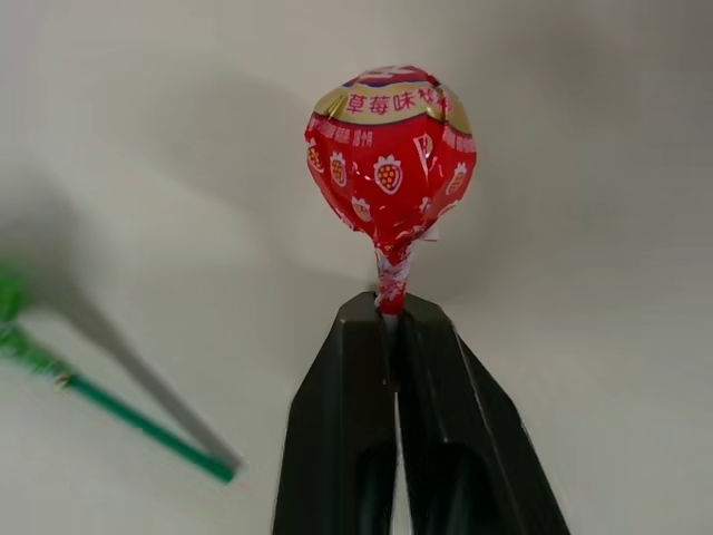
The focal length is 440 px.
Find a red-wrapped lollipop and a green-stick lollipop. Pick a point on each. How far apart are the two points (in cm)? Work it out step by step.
Red-wrapped lollipop: at (390, 155), depth ≈ 7.2 cm
Green-stick lollipop: at (113, 406), depth ≈ 12.2 cm
Difference in the image plane ≈ 9.4 cm
Depth difference = 12.2 - 7.2 = 5.0 cm
Distance = √(difference in the image plane² + depth difference²) = √(9.4² + 5.0²) = 10.6 cm
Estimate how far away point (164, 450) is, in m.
0.124
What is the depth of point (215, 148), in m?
0.102
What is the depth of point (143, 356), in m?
0.118
